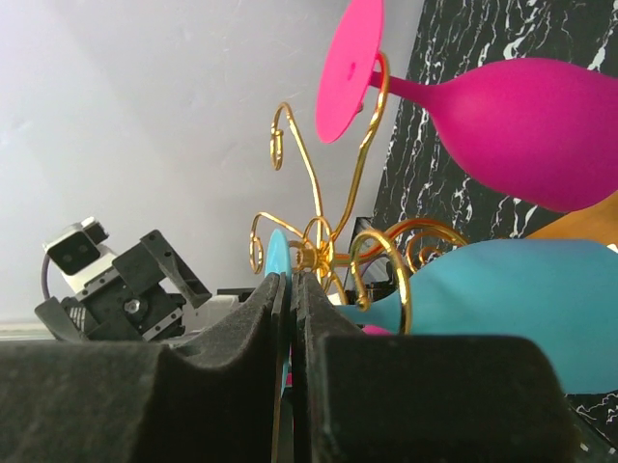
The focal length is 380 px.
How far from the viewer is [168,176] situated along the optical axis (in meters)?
0.736

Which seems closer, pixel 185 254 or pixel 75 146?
pixel 75 146

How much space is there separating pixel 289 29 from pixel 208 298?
53.2cm

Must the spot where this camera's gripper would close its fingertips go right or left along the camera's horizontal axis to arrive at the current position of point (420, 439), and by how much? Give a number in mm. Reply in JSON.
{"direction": "right", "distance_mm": 16}

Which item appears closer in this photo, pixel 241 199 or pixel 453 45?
pixel 453 45

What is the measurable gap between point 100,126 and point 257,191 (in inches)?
12.15

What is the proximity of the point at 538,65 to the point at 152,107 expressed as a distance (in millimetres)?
643

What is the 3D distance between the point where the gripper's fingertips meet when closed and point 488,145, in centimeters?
13.2

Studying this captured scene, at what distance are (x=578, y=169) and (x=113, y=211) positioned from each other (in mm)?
750

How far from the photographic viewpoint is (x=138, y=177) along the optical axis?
722mm

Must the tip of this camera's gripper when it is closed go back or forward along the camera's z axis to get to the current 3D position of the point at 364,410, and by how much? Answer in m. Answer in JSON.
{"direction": "back", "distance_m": 0.117}

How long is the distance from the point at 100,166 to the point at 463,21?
2.194 feet

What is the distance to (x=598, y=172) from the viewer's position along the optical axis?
0.678 feet

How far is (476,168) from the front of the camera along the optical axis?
21.7cm

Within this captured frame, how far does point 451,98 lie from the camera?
0.656 feet

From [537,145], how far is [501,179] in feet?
0.092

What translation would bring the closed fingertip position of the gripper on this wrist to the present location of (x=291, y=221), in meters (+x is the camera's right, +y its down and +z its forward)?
(-0.034, -0.048, 0.702)

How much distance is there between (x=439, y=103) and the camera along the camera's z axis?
0.202 meters

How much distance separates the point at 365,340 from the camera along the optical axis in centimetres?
3.7

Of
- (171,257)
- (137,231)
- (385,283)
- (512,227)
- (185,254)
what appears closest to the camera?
(171,257)

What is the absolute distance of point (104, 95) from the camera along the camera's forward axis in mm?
650

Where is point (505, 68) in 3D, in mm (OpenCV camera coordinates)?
(103, -88, 198)

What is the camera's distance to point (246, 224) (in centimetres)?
82.5

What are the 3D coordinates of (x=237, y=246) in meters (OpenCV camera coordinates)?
(-0.161, 0.025, 0.842)

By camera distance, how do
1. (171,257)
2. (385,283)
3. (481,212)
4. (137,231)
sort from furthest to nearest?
(137,231) → (385,283) → (481,212) → (171,257)

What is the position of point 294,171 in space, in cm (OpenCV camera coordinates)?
(-3.1, -13.5, 80.2)
